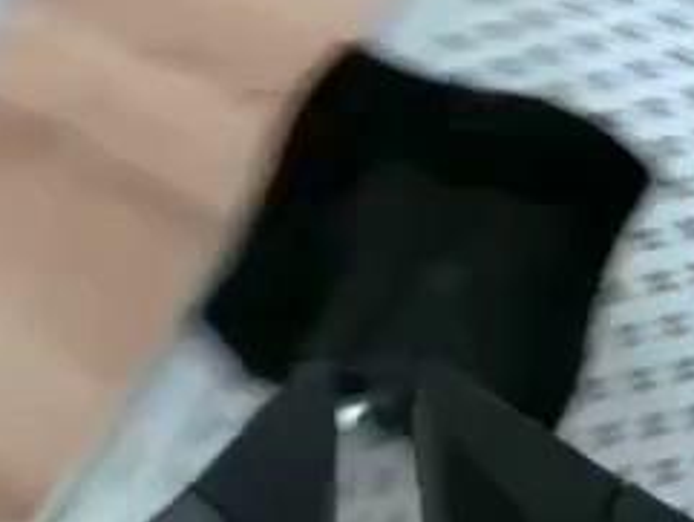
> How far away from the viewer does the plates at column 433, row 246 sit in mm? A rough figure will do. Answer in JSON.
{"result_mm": 248}
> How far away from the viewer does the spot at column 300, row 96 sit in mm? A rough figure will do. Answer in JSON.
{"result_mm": 270}
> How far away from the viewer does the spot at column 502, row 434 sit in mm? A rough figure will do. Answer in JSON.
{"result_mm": 86}
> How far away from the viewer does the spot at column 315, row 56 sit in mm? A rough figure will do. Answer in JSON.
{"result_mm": 277}
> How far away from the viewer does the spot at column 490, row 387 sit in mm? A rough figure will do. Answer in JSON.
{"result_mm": 238}
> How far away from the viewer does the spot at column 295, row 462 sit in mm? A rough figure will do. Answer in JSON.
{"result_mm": 79}
